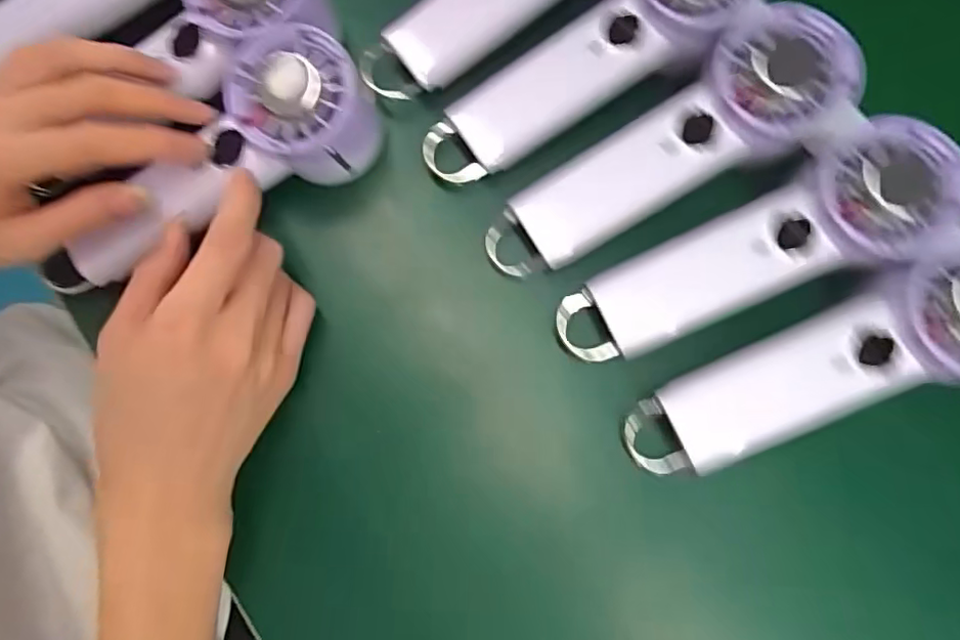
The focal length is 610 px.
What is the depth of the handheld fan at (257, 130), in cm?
31.5
